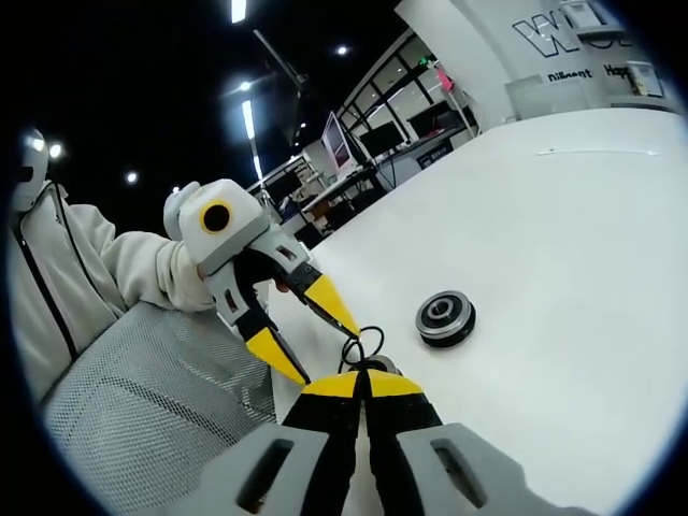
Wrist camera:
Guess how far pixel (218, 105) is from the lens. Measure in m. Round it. 2.08
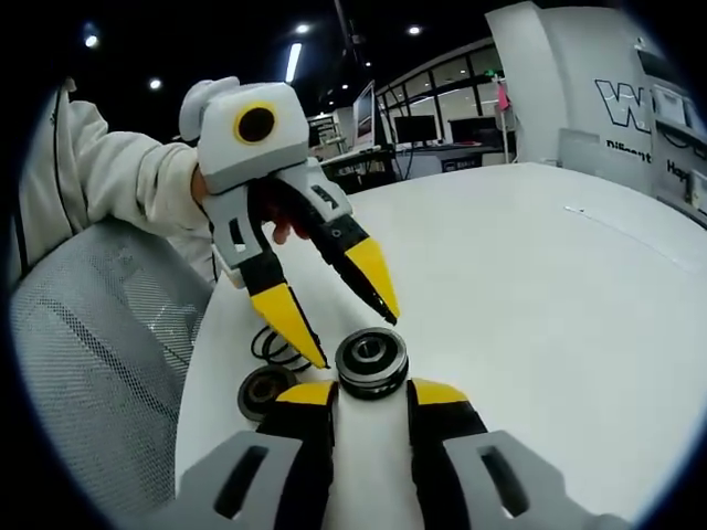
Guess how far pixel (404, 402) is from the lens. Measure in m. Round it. 0.11
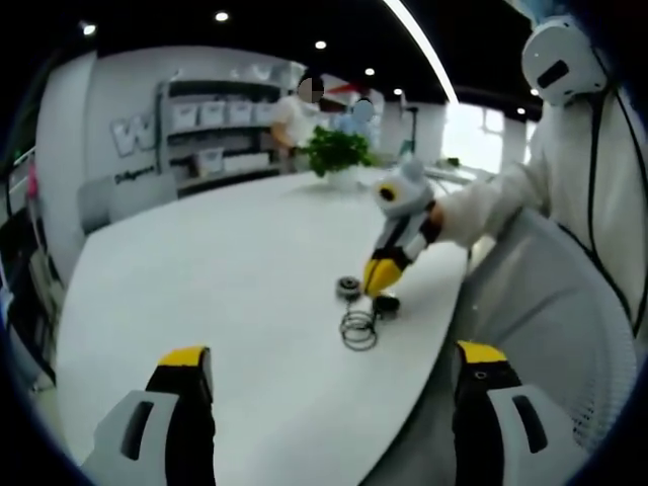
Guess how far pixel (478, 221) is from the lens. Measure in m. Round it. 0.29
